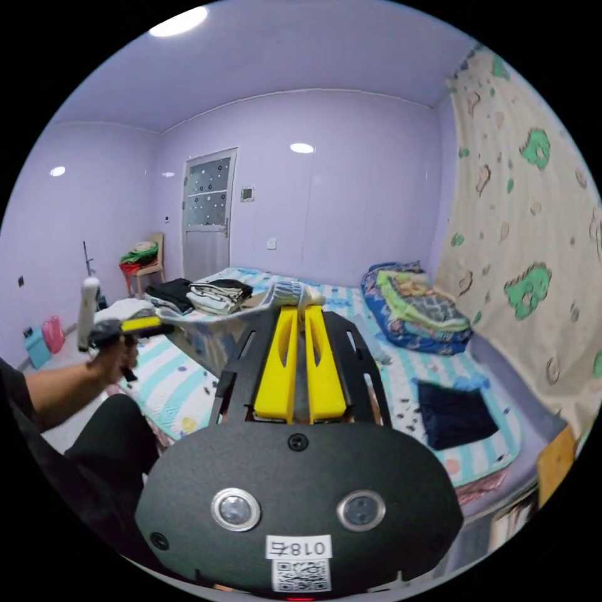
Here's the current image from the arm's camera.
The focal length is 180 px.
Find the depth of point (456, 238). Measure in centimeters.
Roughly 92.9cm.
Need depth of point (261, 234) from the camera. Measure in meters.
Roughly 1.695m.
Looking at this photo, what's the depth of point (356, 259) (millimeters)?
Roughly 1583mm.
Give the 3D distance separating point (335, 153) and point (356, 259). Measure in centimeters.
Roughly 102.5cm.
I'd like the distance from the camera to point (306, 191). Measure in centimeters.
Roughly 143.5cm.
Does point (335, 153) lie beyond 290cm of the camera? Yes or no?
No.
